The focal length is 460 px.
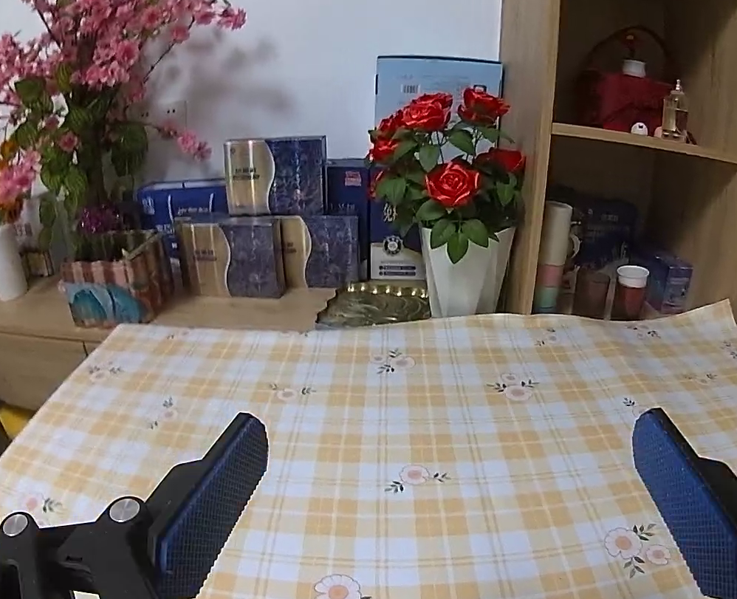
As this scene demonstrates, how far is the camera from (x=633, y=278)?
2.520ft

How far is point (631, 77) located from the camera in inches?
29.36

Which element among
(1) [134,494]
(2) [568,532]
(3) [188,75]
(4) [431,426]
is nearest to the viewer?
(2) [568,532]

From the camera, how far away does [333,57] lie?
93.9 centimetres

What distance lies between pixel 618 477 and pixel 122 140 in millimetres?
1170

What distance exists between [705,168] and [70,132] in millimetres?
1383

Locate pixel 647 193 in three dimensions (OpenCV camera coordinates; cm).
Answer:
(69.2, -26.9, 96.5)

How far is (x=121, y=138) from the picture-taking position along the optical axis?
0.935m

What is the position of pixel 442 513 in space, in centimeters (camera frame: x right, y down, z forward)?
(6.6, 21.1, 40.8)

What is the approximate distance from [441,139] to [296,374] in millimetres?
409

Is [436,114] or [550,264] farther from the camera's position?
[550,264]

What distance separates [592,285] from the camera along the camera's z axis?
81.1 cm

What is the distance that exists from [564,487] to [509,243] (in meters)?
0.459

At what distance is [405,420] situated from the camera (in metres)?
0.546

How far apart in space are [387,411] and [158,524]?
1.661 feet

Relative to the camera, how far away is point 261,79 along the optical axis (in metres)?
0.975

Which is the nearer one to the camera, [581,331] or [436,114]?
[436,114]

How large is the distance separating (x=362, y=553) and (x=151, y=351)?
19.67 inches

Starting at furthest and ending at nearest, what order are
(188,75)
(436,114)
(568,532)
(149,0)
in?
(188,75), (149,0), (436,114), (568,532)

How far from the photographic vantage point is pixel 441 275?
784 millimetres

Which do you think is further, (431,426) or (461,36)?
(461,36)

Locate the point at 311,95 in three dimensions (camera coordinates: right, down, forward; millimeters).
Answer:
(-147, -469, 982)

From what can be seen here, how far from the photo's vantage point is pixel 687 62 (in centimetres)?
72.5
